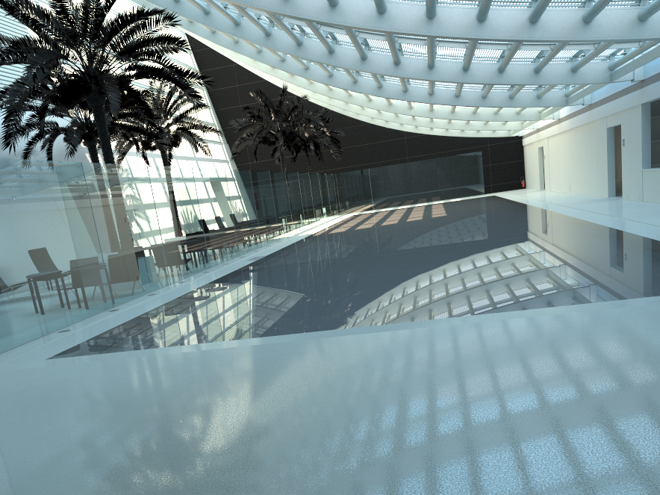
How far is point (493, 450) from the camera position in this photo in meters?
3.48

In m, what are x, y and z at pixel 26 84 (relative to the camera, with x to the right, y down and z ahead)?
(-6.27, -3.30, 14.13)

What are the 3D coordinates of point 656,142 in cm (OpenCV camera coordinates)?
(974, -302, 2065)

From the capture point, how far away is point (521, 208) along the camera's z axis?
24726 mm

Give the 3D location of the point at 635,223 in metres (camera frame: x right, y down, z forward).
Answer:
(6.38, -0.46, 14.11)

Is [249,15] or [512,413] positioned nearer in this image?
[512,413]

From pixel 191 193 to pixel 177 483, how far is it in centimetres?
1417

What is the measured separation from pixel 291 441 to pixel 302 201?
2801 cm

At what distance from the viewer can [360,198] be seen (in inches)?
1725

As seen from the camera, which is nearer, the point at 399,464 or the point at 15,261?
the point at 399,464

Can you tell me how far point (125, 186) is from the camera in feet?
44.4

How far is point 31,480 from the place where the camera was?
154 inches

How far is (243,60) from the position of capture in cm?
3261

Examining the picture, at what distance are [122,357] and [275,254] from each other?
12.5 meters

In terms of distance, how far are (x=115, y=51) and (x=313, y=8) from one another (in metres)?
4.60

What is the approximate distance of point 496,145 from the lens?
43.6 meters

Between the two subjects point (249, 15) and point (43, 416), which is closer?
point (43, 416)

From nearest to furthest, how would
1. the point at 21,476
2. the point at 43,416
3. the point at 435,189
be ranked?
the point at 21,476
the point at 43,416
the point at 435,189

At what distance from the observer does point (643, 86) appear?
18.9 meters

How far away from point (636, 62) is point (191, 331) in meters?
13.2

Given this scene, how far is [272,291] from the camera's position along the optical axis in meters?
11.7

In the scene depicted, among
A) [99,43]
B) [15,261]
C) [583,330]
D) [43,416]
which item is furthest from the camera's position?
[99,43]

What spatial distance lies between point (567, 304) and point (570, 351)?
2.12m
